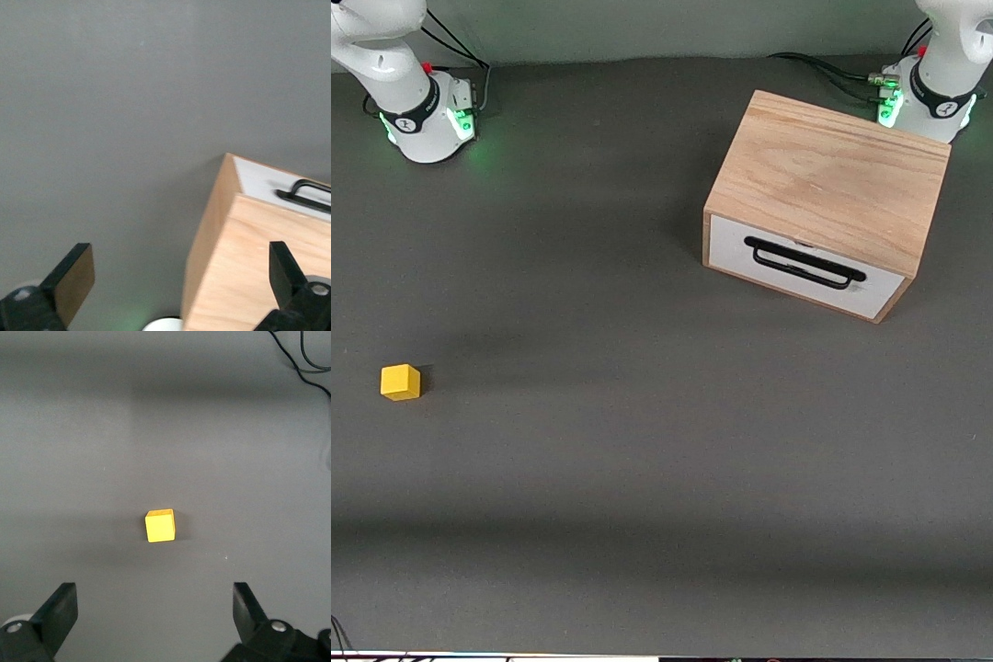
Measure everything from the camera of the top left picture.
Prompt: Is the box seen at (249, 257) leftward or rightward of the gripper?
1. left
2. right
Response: 2

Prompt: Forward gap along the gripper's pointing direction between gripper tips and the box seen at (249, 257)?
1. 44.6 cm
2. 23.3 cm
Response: 2

